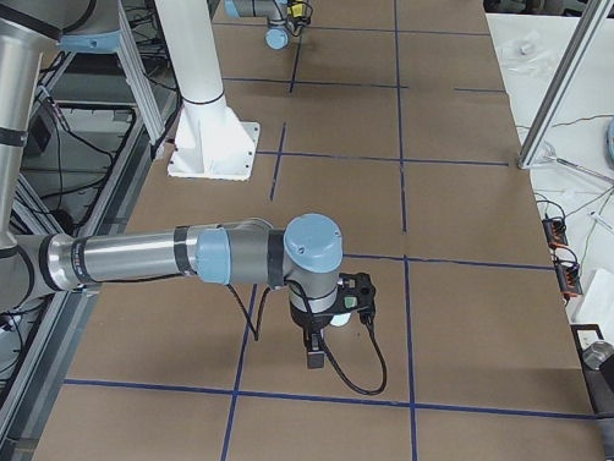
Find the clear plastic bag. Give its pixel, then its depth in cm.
(524, 55), 196.2 cm
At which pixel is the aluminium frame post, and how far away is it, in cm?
(602, 1), 101.5 cm
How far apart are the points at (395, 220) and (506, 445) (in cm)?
65.3
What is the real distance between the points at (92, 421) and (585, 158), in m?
1.750
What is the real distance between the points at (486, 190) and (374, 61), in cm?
76.8
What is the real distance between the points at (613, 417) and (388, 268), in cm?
63.2
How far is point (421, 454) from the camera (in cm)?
95.0
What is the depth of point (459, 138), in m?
1.531
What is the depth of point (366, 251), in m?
1.259
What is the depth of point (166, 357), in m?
1.073
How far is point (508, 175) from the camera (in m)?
1.427
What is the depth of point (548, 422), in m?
0.987
